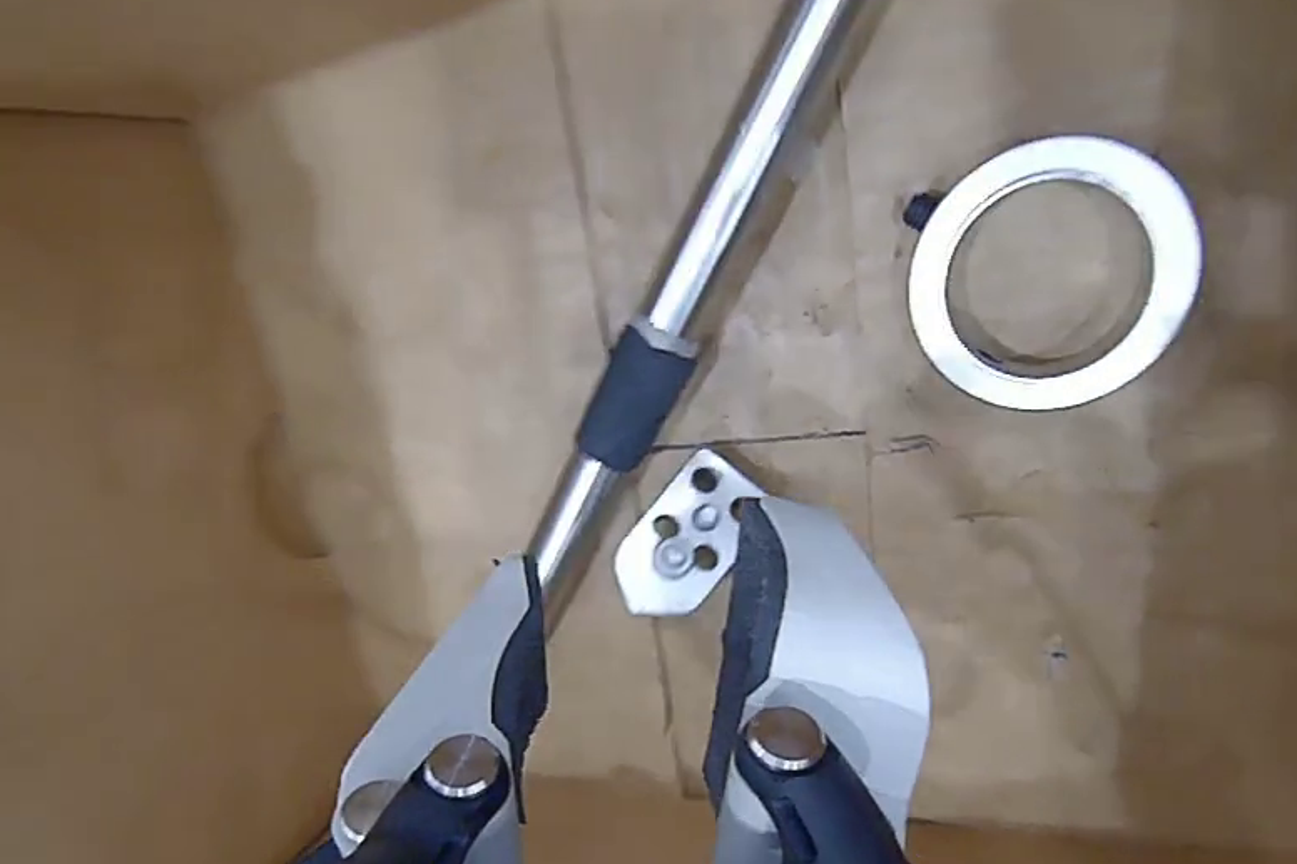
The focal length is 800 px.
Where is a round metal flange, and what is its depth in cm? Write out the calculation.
Pixel: (1100, 162)
Edge pixels: (910, 273), (1199, 273)
Apparent span = 1199 - 910 = 289 px
Actual span ≈ 5.4 cm
Depth = focal length * actual span / apparent span = 800 * 5.4 / 289 = 14.9 cm
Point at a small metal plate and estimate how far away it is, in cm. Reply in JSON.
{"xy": [677, 555], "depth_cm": 20.5}
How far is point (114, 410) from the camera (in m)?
0.197
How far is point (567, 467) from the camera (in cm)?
20.6
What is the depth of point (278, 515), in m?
0.241
